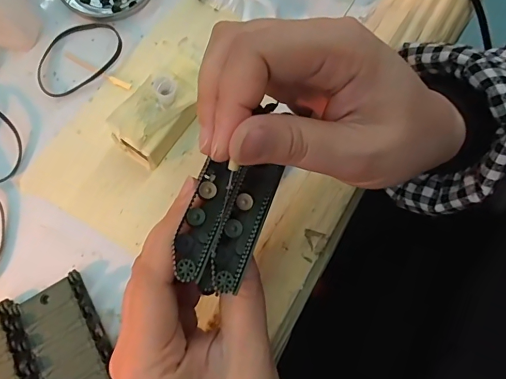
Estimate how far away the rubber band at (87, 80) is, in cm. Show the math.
Endpoints: (38, 84), (117, 31)
Real size: about 7.2 cm
Size in pixels = sqrt((117 - 38)^2 + (84 - 31)^2) = 95 px
Focal length: about 420 px
Depth = focal length * real size / size in pixels = 420 * 7.2 / 95 = 31.8 cm
